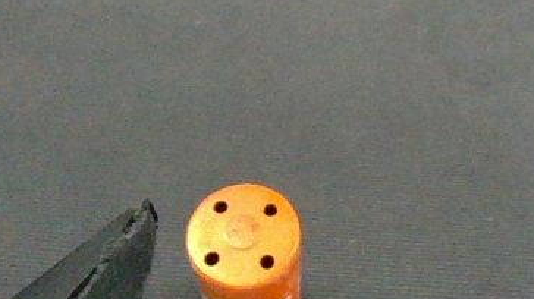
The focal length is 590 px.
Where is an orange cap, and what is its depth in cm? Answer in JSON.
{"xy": [242, 264], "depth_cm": 22.2}
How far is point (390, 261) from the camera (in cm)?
31.0
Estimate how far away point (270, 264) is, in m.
0.230
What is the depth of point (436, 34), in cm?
43.8
